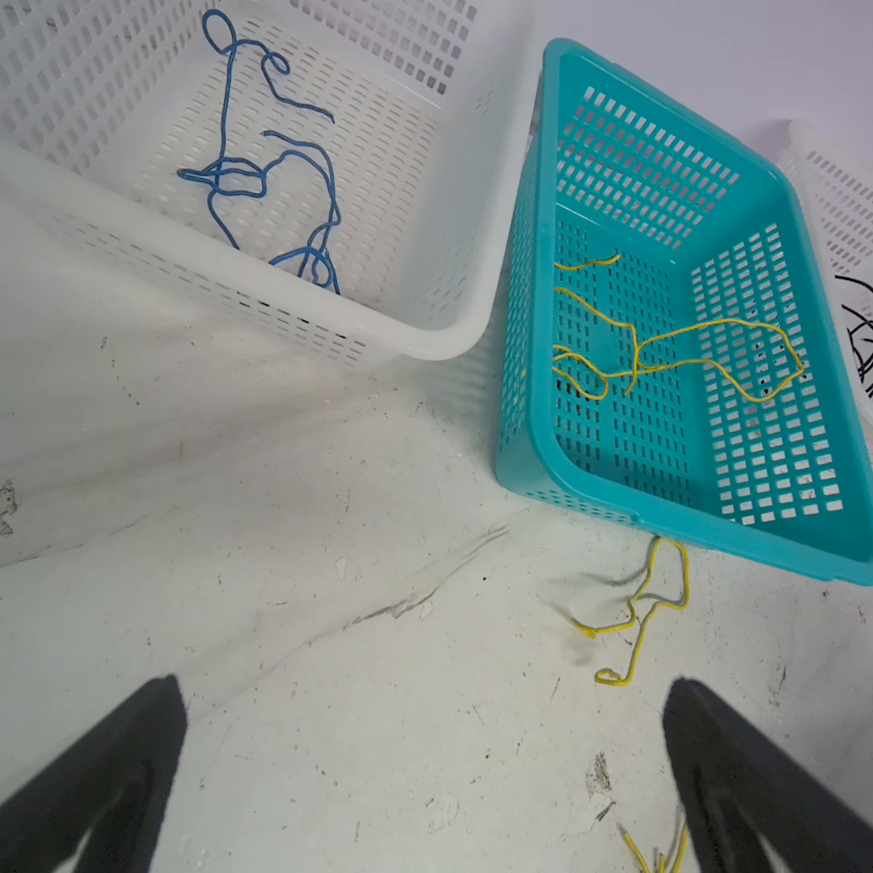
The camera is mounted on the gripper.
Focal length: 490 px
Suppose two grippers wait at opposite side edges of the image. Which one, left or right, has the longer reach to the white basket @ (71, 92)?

Right.

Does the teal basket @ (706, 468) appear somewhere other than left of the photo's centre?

Yes.

